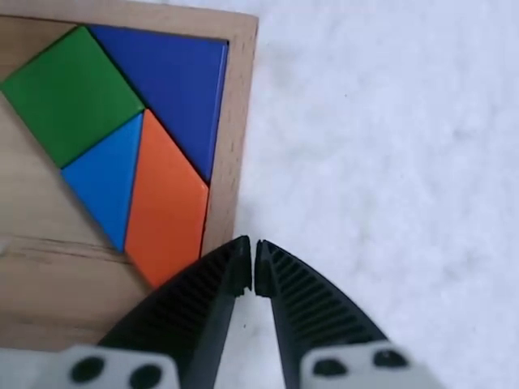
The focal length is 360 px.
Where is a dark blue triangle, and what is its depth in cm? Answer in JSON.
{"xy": [174, 88], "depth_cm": 13.3}
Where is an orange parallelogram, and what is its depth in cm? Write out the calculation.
Pixel: (166, 211)
Edges: (132, 196), (206, 207)
Size in the image = sqrt((206 - 132)^2 + (207 - 196)^2) = 75 px
Physical size: about 2.6 cm
Depth = focal length * physical size / size in the image = 360 * 2.6 / 75 = 12.5 cm
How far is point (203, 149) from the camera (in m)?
0.133
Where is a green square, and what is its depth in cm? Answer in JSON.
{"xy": [69, 93], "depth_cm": 13.2}
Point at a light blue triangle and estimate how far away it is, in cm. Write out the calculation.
Pixel: (101, 182)
Edges: (61, 172), (133, 183)
Size in the image = sqrt((133 - 61)^2 + (183 - 172)^2) = 73 px
Physical size: about 2.5 cm
Depth = focal length * physical size / size in the image = 360 * 2.5 / 73 = 12.3 cm
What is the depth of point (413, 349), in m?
0.138
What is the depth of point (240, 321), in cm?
13.7
